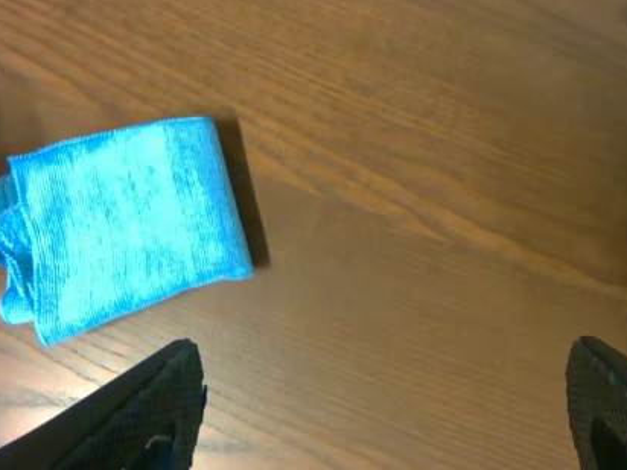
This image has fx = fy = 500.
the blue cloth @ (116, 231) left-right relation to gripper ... left
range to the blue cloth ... 31.9 centimeters
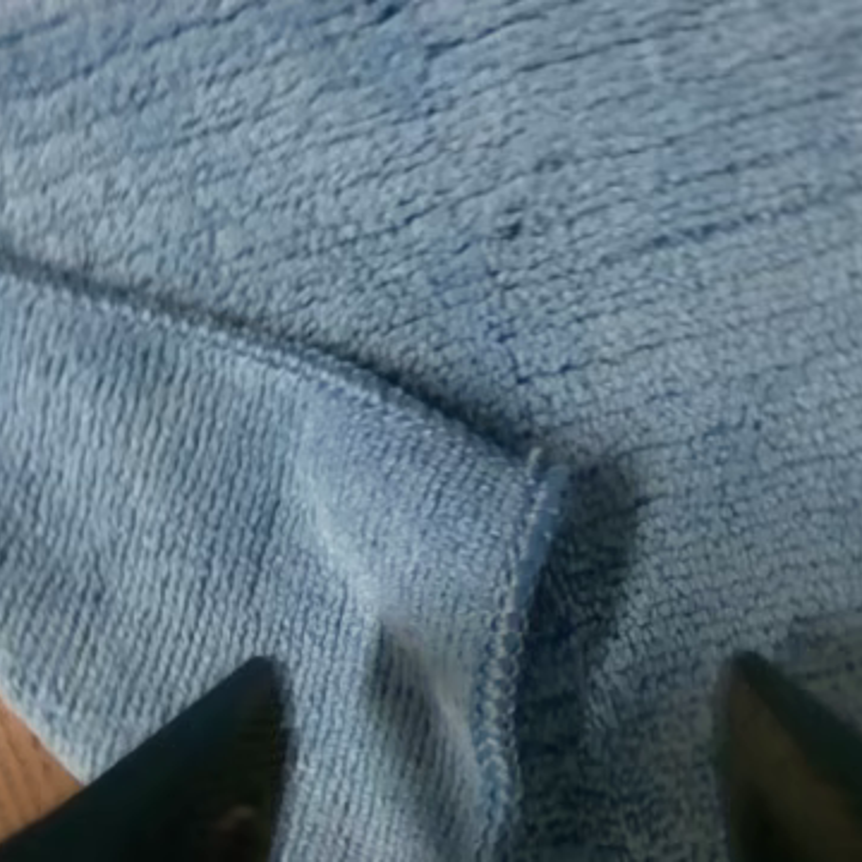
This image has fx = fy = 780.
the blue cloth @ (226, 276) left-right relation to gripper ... left
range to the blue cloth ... 12.1 centimeters
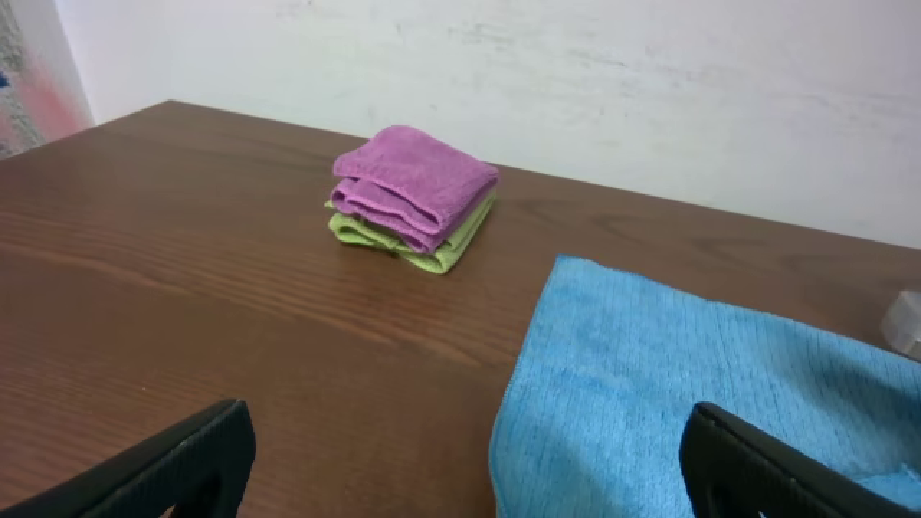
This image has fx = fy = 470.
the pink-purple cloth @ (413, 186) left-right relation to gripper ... left
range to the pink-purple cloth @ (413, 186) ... 38.2 centimeters
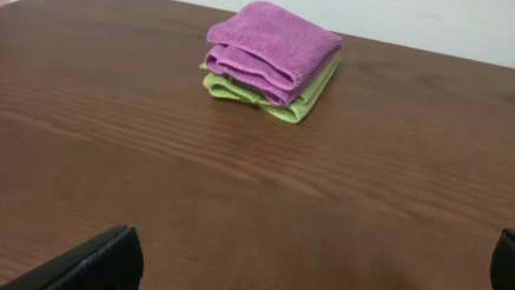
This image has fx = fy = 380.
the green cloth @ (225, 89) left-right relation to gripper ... left
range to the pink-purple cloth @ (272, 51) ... 38.3 centimeters
